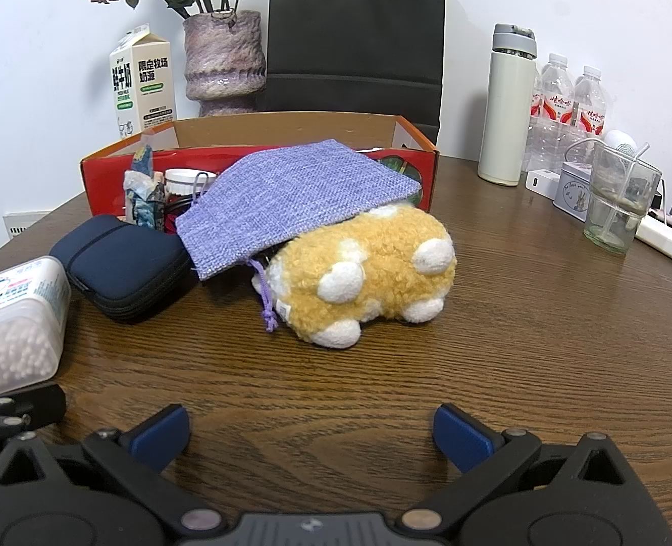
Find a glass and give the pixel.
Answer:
(622, 201)

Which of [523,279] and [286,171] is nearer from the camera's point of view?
[286,171]

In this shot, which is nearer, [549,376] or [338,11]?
[549,376]

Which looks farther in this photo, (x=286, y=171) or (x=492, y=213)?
(x=492, y=213)

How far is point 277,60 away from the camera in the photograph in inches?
19.48

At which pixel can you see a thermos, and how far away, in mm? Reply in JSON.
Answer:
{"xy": [508, 102], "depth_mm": 438}

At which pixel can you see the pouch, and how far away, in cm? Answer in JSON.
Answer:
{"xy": [290, 199], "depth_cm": 21.5}

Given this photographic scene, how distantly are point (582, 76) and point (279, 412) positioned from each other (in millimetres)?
706

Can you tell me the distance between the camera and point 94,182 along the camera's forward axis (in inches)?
12.03

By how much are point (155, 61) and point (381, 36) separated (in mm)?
330

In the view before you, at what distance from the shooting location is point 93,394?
156 mm

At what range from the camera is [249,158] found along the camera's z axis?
0.822 ft

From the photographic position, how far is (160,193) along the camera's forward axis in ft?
0.821

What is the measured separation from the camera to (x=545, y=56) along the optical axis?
497 mm

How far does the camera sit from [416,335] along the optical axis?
0.208m

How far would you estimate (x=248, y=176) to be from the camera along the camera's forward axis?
23.7 centimetres

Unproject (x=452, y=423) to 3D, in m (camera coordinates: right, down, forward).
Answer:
(0.041, 0.050, 0.117)

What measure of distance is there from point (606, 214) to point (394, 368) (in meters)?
0.332

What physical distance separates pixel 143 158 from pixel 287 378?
19.9cm

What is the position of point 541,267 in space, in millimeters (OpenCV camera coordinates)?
(177, -9, 291)

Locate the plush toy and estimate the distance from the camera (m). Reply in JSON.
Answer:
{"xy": [372, 273], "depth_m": 0.180}
